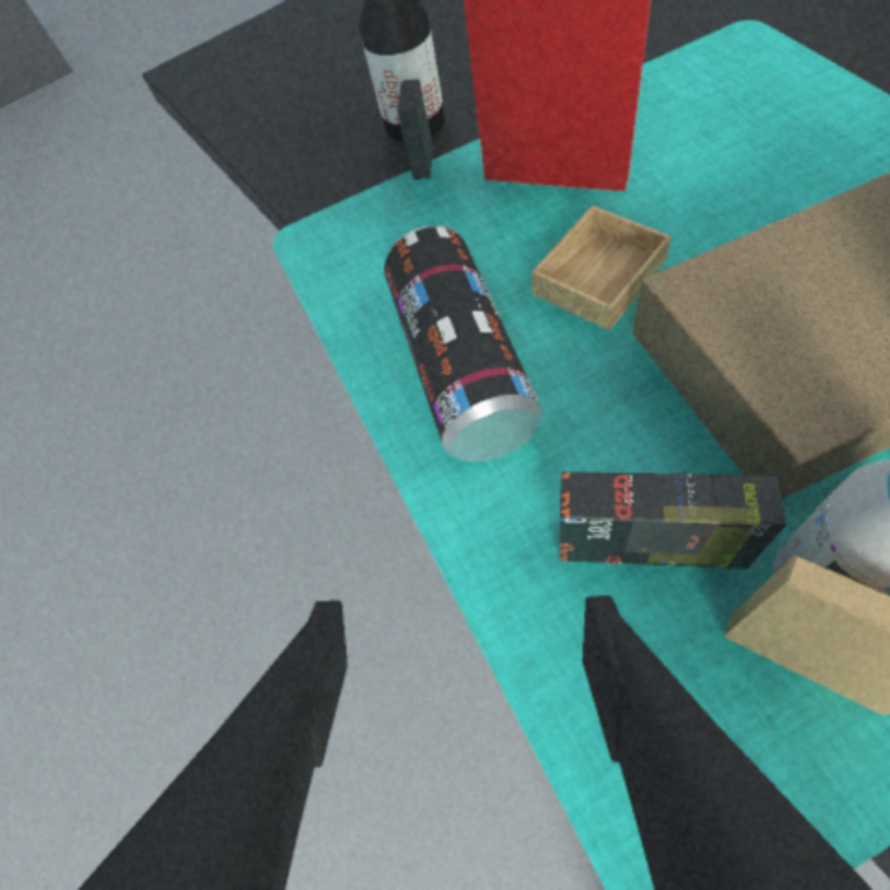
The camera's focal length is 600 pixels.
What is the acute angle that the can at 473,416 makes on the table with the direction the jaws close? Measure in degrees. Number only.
74

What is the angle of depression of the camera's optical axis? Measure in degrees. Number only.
59

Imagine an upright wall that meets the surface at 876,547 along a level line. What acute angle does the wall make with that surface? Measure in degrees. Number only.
25

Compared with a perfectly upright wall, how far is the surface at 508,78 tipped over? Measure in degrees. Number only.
0

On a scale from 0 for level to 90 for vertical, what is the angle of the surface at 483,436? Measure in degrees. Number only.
90

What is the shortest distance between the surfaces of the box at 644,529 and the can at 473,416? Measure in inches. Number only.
1.7

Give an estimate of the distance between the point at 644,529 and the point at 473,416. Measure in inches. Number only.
3.6

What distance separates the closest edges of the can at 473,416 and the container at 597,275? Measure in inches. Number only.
1.2

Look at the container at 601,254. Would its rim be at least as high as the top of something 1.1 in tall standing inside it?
No.

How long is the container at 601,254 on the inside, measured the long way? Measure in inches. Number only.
2.4

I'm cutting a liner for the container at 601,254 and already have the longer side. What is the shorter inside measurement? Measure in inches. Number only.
2.0

